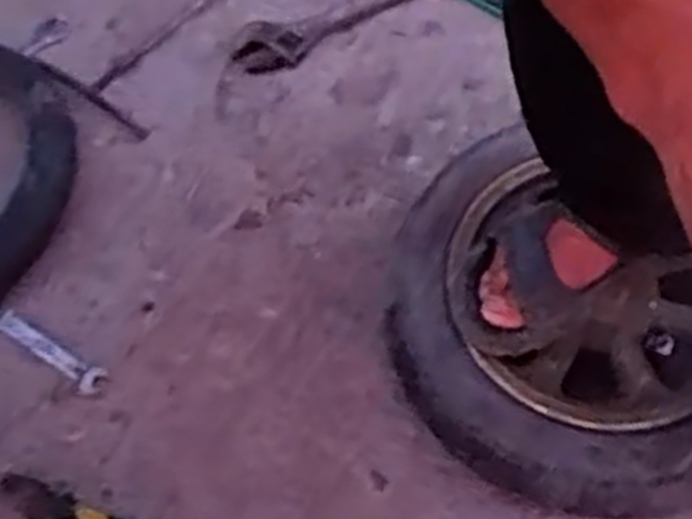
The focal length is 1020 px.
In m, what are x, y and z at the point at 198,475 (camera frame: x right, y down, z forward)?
(-0.132, 0.194, 0.936)

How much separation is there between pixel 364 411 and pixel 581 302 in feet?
0.74

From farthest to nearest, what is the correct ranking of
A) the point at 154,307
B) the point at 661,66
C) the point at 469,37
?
the point at 469,37, the point at 154,307, the point at 661,66

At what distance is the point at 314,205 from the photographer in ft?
3.52

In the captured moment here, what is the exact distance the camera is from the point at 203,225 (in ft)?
3.52

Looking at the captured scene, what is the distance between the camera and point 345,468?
928mm

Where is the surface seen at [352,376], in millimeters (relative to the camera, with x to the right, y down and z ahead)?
(7, 109, 960)

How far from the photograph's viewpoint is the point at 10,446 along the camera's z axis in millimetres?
963

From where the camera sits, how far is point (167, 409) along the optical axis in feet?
3.19

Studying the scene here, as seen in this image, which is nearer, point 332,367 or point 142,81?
point 332,367

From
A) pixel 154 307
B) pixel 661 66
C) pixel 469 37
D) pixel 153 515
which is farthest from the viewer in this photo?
pixel 469 37

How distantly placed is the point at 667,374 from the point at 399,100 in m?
0.42

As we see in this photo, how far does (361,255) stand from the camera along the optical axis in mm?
1027

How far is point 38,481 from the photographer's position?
944mm

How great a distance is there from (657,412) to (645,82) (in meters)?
0.47

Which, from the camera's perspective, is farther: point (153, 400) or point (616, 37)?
point (153, 400)

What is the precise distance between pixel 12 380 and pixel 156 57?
411 millimetres

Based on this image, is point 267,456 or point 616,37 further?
point 267,456

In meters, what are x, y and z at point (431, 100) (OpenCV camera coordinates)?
(0.094, -0.175, 1.119)

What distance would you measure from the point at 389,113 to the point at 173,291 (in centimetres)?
30.4

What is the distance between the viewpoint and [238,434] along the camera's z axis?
95.2 cm

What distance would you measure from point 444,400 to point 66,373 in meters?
0.36

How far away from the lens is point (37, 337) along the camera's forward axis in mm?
1019
